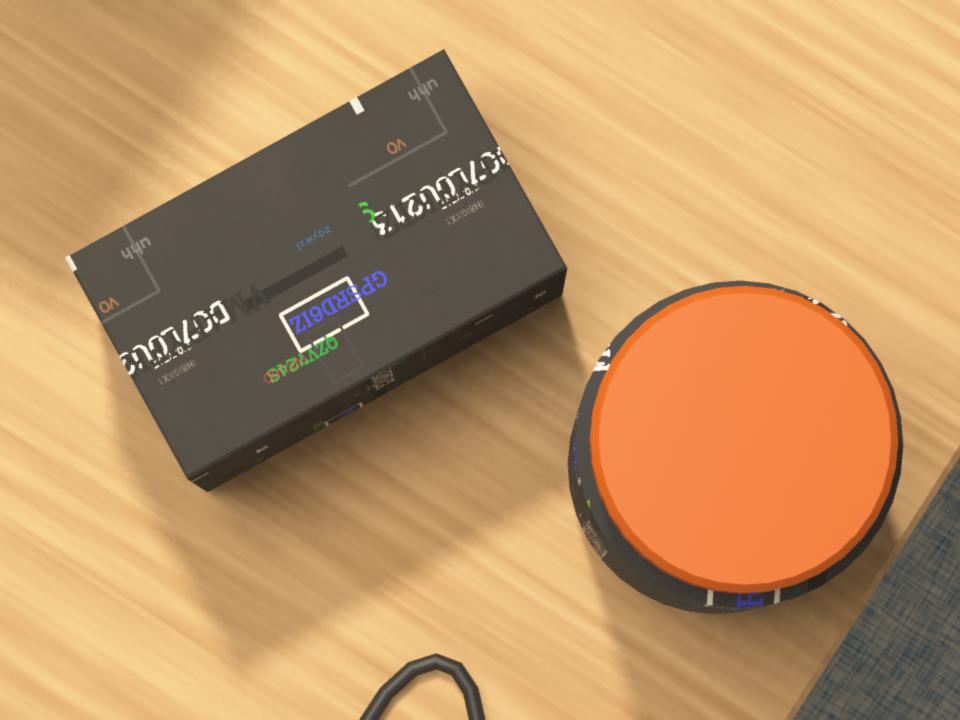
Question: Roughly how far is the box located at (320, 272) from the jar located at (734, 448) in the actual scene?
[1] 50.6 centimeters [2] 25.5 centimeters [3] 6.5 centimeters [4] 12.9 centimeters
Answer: 4

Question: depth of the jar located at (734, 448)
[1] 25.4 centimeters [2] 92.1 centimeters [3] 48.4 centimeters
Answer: 2

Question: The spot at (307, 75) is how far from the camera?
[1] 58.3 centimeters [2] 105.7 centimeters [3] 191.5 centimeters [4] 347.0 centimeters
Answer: 2

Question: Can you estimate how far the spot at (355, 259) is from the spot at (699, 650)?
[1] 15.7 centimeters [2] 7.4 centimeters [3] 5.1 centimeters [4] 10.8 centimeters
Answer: 1

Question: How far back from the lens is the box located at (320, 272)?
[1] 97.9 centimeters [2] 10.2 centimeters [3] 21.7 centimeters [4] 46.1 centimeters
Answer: 1

